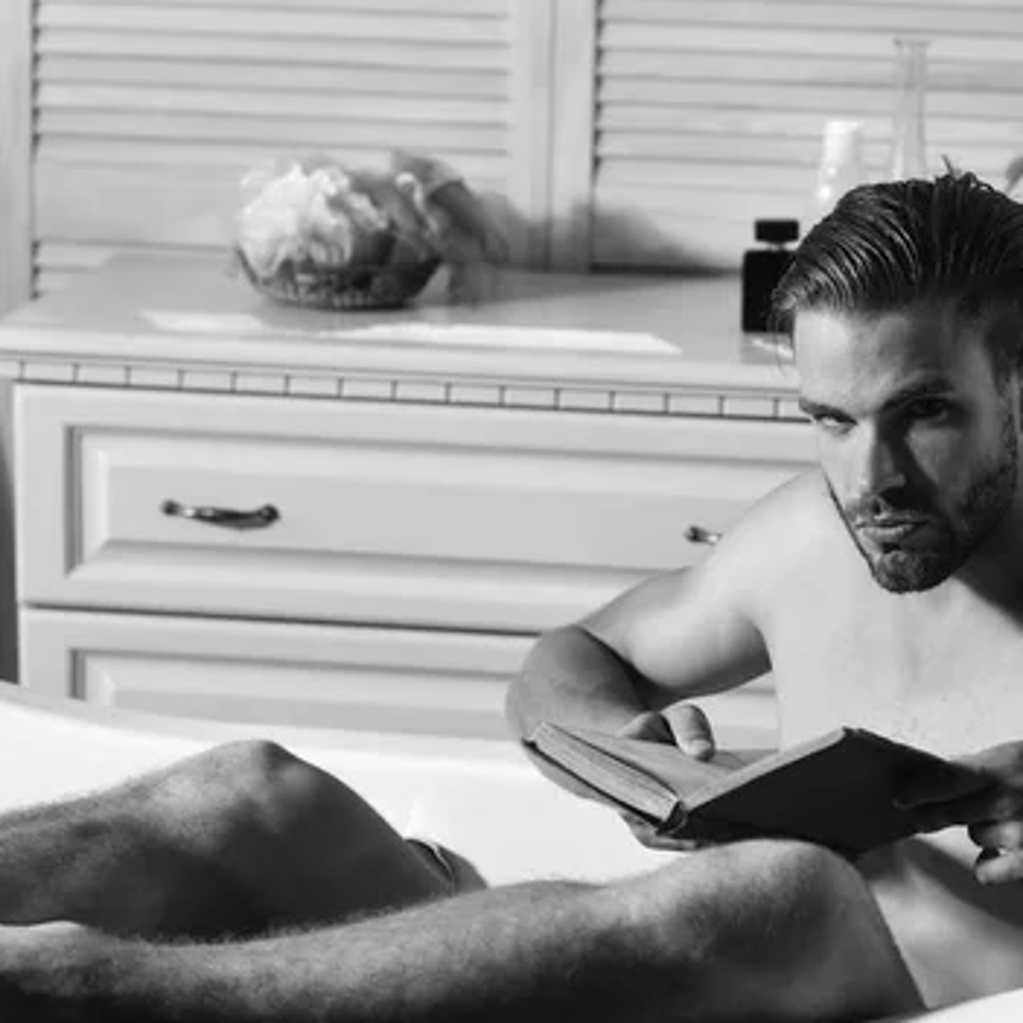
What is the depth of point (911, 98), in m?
2.97
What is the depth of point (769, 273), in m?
2.91
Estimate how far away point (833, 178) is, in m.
2.95
